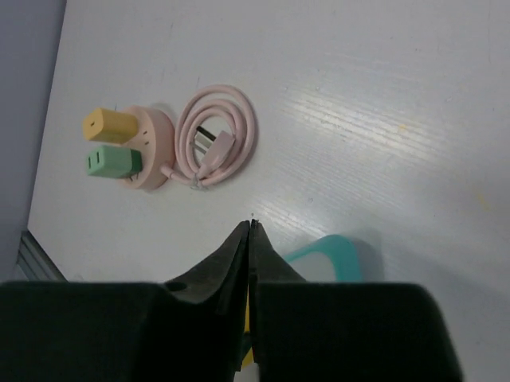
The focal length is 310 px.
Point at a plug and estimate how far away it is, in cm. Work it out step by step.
Position in the image: (111, 161)
Edge pixels: (86, 159), (141, 165)
Span in pixels = √((141 - 86)² + (165 - 159)²) = 55 px
True span ≈ 5.7 cm
Distance = focal length · true span / span in pixels = 310 · 5.7 / 55 = 32.1 cm
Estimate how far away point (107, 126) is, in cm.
33.3
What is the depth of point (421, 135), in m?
0.218
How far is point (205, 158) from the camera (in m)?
0.286
